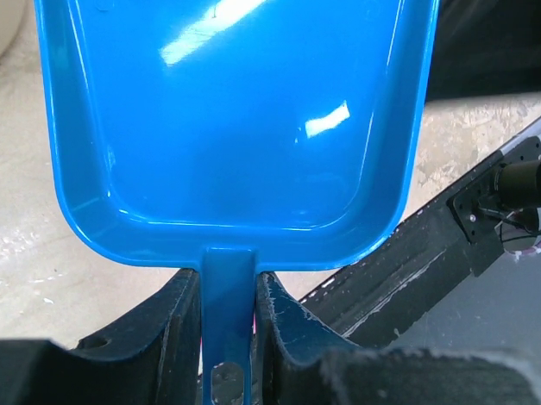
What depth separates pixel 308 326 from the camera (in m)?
0.083

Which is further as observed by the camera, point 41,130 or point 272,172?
point 41,130

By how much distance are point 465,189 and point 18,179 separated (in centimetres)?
52.2

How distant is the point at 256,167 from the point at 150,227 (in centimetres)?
4.7

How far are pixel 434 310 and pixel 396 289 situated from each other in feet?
0.216

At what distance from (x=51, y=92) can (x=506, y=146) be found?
60.4cm

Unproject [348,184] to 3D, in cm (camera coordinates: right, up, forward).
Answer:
(2.9, 0.7, 14.1)

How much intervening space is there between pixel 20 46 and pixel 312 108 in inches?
12.66

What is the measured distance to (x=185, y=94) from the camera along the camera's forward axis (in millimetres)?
131

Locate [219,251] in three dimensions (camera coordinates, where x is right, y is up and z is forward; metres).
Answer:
(-0.018, -0.017, 0.129)

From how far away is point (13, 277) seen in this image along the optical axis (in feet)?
1.009

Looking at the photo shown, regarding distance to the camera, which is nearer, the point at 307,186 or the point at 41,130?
the point at 307,186

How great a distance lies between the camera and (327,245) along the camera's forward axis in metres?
0.135

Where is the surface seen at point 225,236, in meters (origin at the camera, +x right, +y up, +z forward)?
(-0.017, -0.013, 0.140)

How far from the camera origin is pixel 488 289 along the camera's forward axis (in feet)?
1.708

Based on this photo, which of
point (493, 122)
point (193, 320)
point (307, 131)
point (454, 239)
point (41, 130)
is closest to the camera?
point (193, 320)

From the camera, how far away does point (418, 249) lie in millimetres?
480

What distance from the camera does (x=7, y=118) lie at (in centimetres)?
31.2

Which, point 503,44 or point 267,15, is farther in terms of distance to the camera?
point 503,44

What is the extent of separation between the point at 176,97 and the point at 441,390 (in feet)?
0.401

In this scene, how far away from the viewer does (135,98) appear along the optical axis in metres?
0.129

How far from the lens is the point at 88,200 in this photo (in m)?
0.129

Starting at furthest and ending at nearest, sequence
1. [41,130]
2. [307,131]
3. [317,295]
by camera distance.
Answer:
[317,295]
[41,130]
[307,131]
